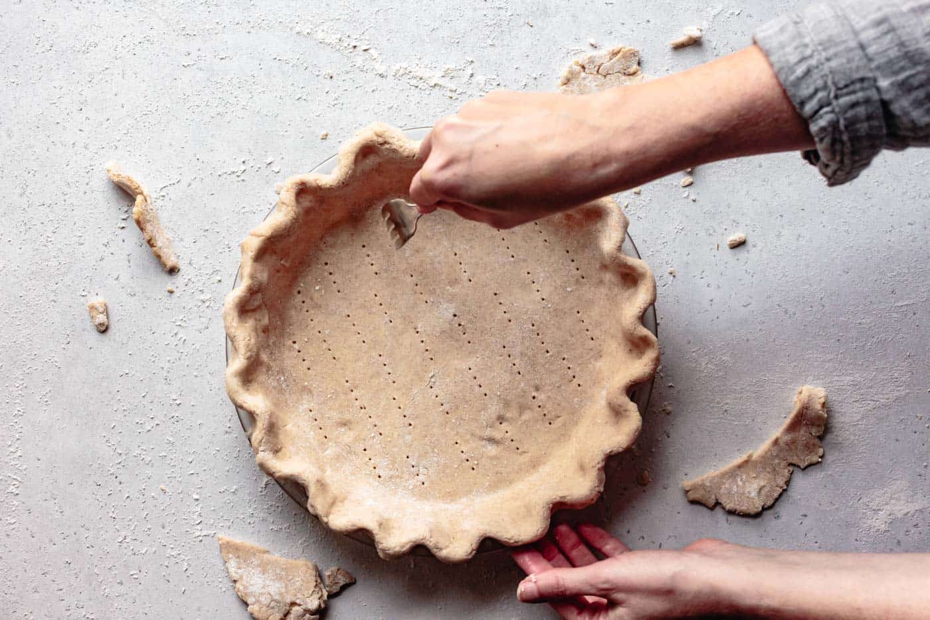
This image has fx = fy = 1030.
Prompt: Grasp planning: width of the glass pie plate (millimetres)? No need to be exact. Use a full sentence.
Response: The breadth of the glass pie plate is about 248 millimetres.

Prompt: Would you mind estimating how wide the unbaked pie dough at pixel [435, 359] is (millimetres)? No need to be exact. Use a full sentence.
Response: The real-world width of the unbaked pie dough at pixel [435, 359] is close to 248 millimetres.

